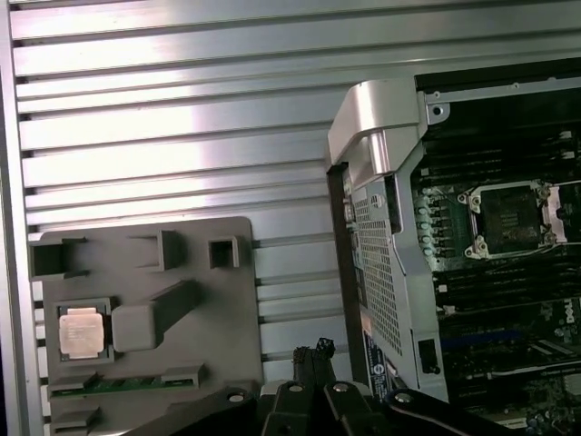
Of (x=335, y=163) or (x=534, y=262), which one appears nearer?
(x=335, y=163)

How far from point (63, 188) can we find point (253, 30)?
0.265 meters

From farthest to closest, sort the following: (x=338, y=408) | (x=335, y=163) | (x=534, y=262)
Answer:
(x=534, y=262)
(x=335, y=163)
(x=338, y=408)

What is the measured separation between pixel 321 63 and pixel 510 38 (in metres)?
0.206

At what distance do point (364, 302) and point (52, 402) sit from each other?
333mm

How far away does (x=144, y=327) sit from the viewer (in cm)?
23.1

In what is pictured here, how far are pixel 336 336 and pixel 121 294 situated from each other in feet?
0.747

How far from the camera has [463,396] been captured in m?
0.357

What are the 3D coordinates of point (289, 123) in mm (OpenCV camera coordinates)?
(0, -105, 382)

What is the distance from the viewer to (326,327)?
379mm

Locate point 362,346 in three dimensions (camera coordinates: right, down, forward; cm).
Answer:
(7.4, 12.5, 36.2)

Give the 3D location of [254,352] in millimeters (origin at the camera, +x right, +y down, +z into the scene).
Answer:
(-36, 134, 372)

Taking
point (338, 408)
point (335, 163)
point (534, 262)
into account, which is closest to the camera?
point (338, 408)

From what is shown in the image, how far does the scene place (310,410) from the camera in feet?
0.336

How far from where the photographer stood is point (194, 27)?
0.384m

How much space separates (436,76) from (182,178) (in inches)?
10.39

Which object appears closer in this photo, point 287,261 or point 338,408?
point 338,408

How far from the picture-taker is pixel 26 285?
0.374m

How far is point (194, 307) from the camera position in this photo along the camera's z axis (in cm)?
37.1

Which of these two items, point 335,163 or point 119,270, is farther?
point 119,270

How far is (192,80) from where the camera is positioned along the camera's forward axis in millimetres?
382

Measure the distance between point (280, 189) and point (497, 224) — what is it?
0.740 ft

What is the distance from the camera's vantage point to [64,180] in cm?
37.8
